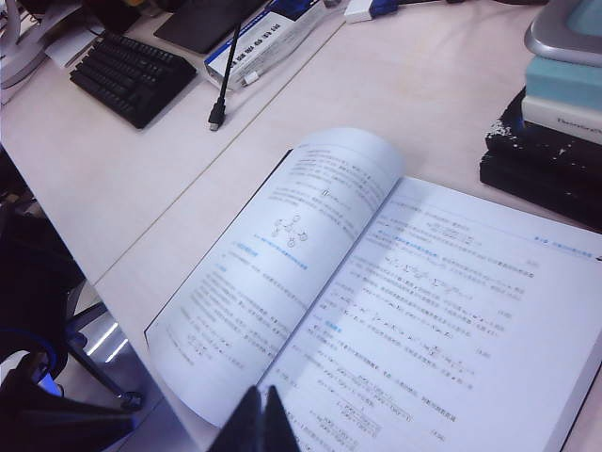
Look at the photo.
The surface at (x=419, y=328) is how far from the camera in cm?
31.2 centimeters
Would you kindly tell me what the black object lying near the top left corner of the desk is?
It is a black keyboard.
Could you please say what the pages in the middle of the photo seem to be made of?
They seem to be made of paper.
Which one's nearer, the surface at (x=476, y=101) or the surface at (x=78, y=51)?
the surface at (x=476, y=101)
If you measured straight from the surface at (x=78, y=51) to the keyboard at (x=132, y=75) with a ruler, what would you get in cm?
41.7 centimeters
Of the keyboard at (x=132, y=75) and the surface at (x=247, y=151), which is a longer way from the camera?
the keyboard at (x=132, y=75)
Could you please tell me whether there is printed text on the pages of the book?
Yes, the pages of the book are covered in printed text.
